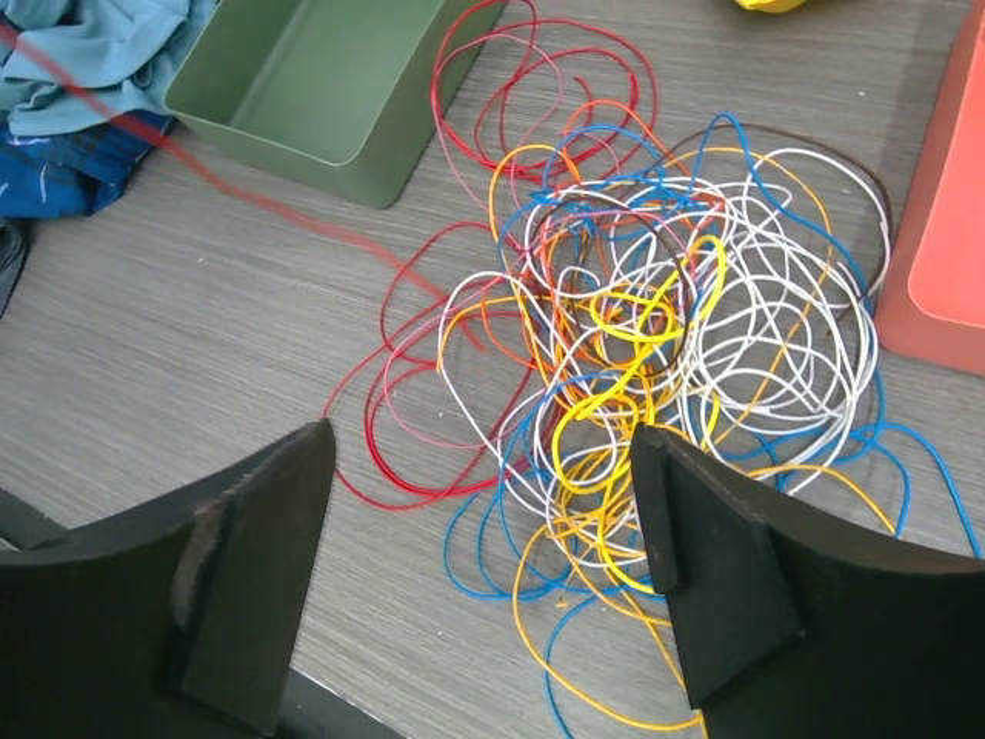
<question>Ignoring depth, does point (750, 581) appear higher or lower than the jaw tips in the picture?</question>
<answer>Lower.</answer>
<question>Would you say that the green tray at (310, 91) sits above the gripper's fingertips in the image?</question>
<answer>Yes.</answer>
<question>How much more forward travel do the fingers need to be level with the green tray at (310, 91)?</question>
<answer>About 15.2 in.</answer>
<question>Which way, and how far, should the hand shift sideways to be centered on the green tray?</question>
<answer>Left 5.7 in.</answer>
